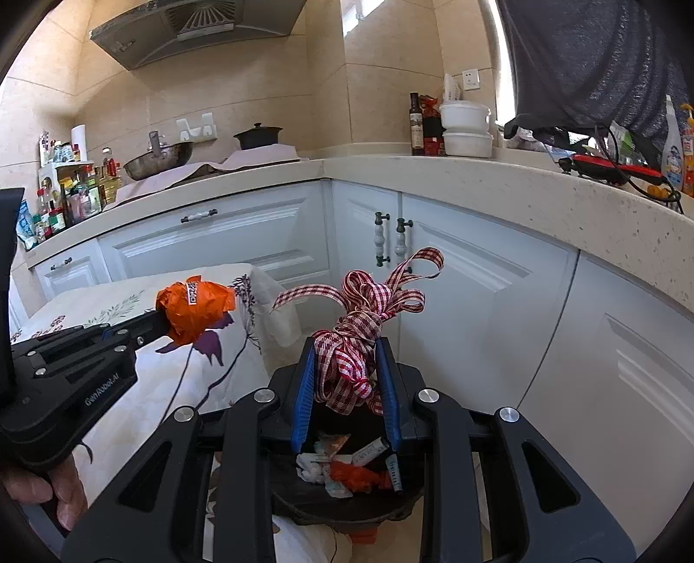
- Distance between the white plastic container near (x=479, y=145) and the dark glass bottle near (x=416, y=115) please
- 24.0 cm
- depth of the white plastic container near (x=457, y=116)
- 68.3 cm
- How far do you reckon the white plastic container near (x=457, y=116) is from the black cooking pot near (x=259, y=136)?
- 71.5 cm
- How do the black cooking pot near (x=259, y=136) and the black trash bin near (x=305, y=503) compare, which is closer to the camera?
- the black trash bin
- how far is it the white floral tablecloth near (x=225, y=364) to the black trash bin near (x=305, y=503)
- 26.0 cm
